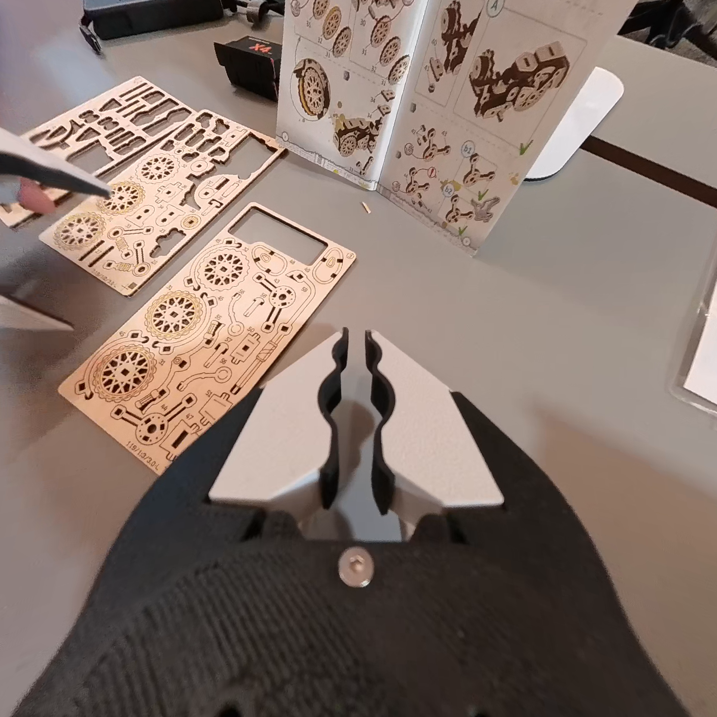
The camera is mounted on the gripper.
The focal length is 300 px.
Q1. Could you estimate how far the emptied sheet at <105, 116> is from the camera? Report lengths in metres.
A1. 0.254 m

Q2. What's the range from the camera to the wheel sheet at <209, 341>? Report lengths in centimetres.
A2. 17.5 cm

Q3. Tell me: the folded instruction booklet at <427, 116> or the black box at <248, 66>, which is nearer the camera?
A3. the folded instruction booklet

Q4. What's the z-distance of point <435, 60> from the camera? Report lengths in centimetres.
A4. 15.9 cm

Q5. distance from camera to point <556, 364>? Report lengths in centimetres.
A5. 16.8 cm

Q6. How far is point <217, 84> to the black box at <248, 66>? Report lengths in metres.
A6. 0.044 m

